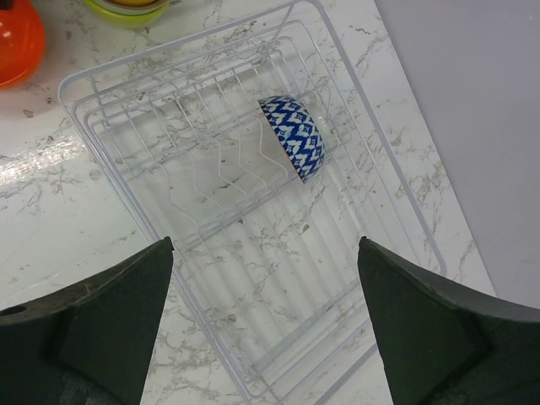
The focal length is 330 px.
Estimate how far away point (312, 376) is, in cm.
47.5
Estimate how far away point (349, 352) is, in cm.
50.3
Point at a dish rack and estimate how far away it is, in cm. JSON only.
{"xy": [170, 118], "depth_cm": 42.0}
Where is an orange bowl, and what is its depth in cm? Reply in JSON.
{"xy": [21, 27], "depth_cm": 32.7}
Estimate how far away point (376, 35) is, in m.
0.571
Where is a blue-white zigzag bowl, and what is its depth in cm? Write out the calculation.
Pixel: (288, 116)
Endpoints: (276, 95), (318, 169)
Size in pixels = sqrt((318 - 276)**2 + (169 - 95)**2) = 85 px
Physical size ~ 9.5 cm
Distance from the camera = focal length * physical size / size in pixels = 330 * 9.5 / 85 = 36.9 cm
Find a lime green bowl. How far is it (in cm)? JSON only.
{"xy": [122, 20], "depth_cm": 35.8}
